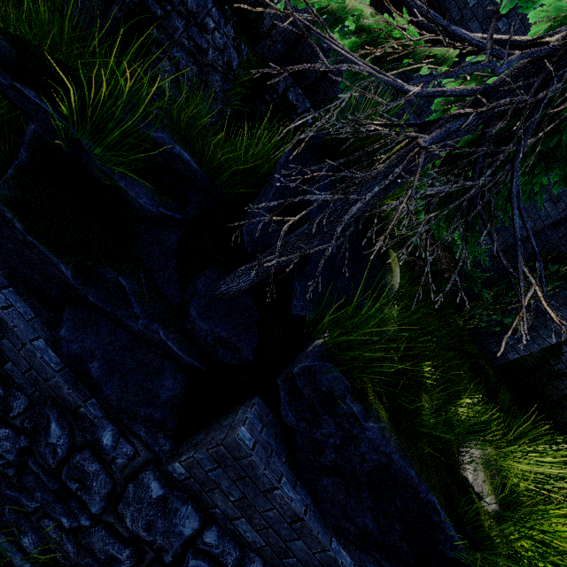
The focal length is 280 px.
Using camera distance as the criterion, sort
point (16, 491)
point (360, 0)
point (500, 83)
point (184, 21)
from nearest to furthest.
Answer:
point (360, 0) → point (500, 83) → point (16, 491) → point (184, 21)

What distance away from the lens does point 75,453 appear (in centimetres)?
264

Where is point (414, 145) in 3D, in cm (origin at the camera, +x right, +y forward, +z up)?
(102, 221, 107)

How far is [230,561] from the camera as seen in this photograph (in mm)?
2637

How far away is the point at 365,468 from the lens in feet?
8.32

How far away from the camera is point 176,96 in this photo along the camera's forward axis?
5.67 m

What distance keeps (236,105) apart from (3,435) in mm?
7937

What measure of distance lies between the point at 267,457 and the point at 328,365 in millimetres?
966

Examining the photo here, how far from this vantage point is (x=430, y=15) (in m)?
1.44

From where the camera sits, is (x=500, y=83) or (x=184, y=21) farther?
(x=184, y=21)

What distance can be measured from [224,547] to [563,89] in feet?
16.9

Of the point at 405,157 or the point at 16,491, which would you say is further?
the point at 16,491

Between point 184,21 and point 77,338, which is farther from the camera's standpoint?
point 184,21

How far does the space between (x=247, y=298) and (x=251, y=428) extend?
4.18ft

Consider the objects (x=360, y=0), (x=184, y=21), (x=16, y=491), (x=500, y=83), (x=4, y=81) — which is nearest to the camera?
(x=360, y=0)

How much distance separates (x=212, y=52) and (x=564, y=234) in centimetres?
964

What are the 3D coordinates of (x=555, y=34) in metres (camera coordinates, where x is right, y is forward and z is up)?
(1.73, 1.80, 1.58)

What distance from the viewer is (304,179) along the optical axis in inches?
129

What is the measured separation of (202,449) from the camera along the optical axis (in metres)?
2.48

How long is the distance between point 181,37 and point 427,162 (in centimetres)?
556

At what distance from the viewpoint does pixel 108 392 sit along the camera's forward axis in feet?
9.09

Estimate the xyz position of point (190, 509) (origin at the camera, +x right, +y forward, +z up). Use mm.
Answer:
(-859, 2631, -2101)

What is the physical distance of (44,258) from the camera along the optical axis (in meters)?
2.43
